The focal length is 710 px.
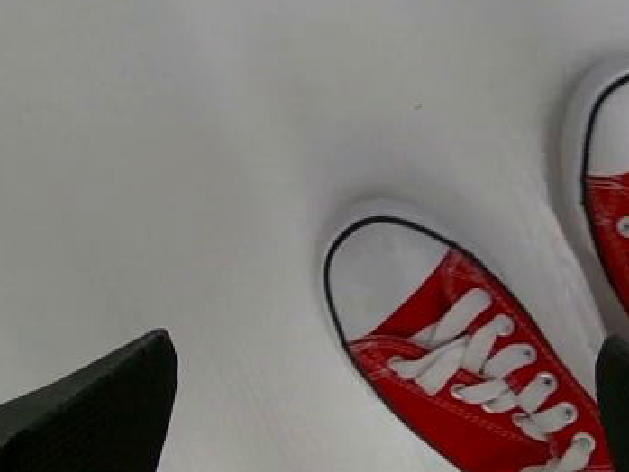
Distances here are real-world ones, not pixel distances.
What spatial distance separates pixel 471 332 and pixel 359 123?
0.125m

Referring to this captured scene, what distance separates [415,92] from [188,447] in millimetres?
227

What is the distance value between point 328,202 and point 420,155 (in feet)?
0.177

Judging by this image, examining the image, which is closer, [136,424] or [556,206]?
[136,424]

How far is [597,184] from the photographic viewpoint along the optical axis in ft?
1.027

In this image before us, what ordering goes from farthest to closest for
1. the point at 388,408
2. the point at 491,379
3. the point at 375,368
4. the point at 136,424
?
the point at 388,408 → the point at 375,368 → the point at 491,379 → the point at 136,424

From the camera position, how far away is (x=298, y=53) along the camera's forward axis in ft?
1.227

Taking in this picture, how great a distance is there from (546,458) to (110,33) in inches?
12.22

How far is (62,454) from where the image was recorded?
105 millimetres

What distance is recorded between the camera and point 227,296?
1.262 ft

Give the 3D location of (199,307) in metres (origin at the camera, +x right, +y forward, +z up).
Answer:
(-0.061, 0.387, -0.039)

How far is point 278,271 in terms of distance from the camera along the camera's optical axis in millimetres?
380

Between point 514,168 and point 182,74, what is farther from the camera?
point 182,74

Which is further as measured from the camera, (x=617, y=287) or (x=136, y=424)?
(x=617, y=287)

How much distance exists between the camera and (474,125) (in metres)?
0.360

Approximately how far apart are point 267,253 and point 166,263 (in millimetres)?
55

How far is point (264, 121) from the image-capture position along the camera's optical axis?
14.88 inches

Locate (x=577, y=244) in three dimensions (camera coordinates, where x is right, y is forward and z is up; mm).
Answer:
(136, 353, -4)

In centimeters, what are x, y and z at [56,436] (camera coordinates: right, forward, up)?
(-3.6, 10.3, -2.9)

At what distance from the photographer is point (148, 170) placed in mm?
389

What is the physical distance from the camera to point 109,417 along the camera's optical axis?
12.1 cm

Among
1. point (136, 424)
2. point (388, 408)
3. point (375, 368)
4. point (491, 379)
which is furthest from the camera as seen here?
point (388, 408)

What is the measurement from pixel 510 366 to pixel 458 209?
9.3 cm
